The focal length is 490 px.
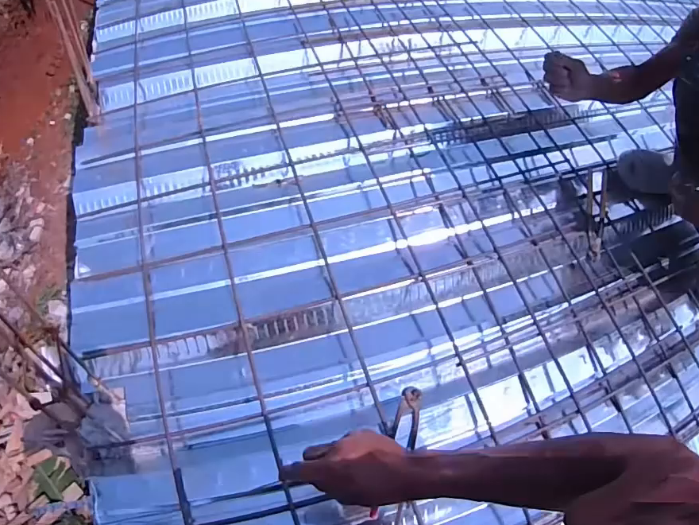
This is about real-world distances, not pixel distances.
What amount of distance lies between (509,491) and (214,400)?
1.655 ft

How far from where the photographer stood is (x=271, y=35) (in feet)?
3.978

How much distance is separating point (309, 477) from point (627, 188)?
3.029ft

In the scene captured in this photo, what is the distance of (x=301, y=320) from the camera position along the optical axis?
31.74 inches

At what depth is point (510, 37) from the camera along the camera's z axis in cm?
132.4

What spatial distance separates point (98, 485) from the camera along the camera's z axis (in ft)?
2.035

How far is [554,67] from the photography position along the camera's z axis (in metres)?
0.772

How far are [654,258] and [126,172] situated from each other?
1.184 metres

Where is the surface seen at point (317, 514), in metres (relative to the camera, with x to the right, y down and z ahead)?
(-0.039, 0.356, 0.623)

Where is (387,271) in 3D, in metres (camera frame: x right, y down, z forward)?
(0.070, 0.017, 0.899)

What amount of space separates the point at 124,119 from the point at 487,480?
1.137 m

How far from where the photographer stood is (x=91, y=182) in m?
0.918

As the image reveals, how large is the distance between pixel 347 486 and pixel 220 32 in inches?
46.95

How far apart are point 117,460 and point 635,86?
1166 millimetres

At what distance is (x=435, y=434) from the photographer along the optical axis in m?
0.701

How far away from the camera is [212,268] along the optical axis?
833 millimetres

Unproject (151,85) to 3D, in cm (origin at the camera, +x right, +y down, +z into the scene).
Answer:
(-50.2, -43.9, 110.8)

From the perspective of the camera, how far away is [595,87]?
78.7 cm
